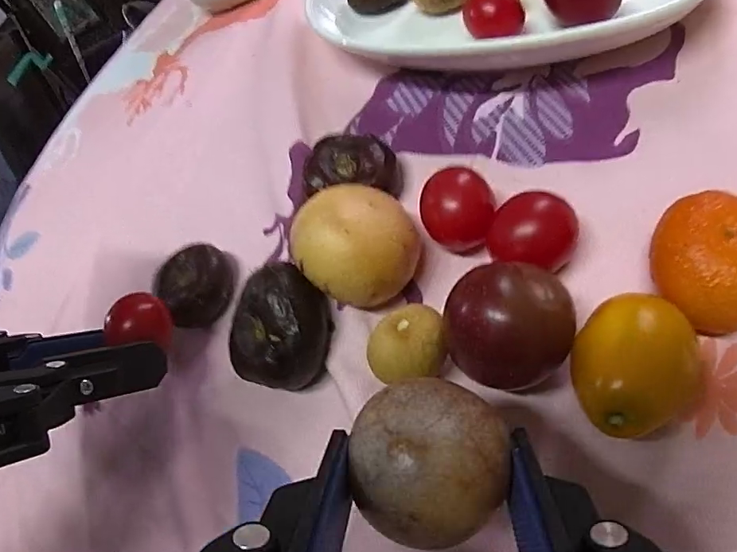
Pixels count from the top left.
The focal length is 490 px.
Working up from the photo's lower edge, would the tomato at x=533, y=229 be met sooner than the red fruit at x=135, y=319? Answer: no
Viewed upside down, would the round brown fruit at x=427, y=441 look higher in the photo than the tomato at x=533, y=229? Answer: yes
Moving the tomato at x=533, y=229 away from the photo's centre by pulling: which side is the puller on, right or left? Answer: right
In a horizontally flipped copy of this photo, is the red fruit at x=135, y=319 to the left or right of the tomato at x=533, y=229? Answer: right
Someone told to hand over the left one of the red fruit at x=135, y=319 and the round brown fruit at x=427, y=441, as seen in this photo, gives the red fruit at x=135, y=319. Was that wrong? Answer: no
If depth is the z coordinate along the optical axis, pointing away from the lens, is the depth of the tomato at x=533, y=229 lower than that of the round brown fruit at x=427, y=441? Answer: no
